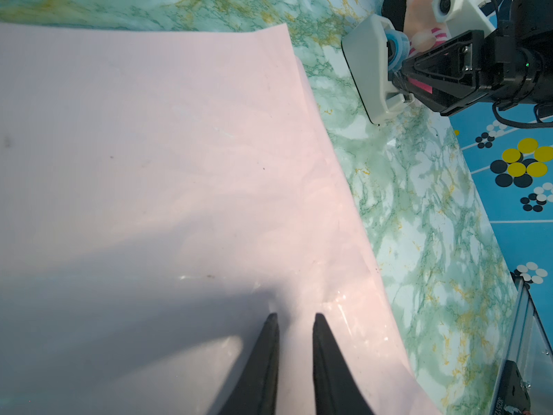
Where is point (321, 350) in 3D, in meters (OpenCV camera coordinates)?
(0.015, 0.042, 0.075)

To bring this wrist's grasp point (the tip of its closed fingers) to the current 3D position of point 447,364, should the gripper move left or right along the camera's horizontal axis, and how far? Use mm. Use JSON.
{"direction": "right", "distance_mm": 201}

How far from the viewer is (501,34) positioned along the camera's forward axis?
0.208 m

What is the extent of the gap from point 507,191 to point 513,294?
19.5cm

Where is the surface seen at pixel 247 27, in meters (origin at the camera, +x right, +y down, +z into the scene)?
(-0.027, -0.160, 0.214)

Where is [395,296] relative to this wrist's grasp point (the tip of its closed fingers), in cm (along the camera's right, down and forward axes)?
(12.5, 4.7, 15.6)

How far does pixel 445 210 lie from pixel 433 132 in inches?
5.33

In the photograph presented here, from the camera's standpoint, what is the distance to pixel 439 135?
40.3 centimetres

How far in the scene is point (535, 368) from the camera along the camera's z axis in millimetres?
410

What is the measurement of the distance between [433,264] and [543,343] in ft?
1.381

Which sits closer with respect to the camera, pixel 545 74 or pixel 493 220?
pixel 545 74

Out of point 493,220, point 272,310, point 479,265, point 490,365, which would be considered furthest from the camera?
point 493,220

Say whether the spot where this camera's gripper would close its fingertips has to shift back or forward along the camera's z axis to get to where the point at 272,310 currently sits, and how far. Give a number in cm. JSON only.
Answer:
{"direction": "forward", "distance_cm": 4.0}

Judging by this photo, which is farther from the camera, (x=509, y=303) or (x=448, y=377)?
(x=509, y=303)

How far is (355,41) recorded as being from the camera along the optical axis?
27.5 centimetres

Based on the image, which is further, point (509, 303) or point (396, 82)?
point (509, 303)

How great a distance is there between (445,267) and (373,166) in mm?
181

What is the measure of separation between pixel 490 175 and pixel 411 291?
39.4cm

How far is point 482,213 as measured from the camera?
0.439m

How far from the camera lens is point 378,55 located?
0.851 ft

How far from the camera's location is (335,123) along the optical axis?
255mm

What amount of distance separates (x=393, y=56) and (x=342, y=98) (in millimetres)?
80

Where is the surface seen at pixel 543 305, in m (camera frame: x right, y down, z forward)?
(0.578, 0.201, 0.471)

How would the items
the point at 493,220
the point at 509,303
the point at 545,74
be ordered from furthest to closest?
1. the point at 493,220
2. the point at 509,303
3. the point at 545,74

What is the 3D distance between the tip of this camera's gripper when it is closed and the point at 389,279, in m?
0.197

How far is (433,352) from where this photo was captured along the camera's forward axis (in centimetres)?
26.8

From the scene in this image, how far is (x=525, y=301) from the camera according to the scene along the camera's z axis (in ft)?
1.496
